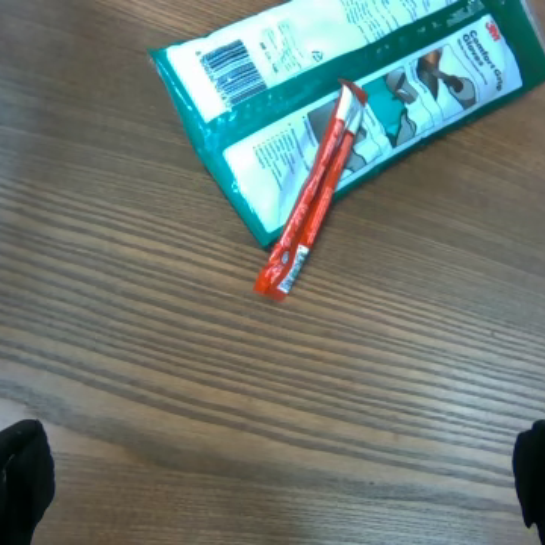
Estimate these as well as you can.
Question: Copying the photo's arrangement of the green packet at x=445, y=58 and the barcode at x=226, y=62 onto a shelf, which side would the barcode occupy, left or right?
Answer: left

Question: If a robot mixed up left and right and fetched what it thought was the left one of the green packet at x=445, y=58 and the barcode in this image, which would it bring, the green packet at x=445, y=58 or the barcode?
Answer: the green packet

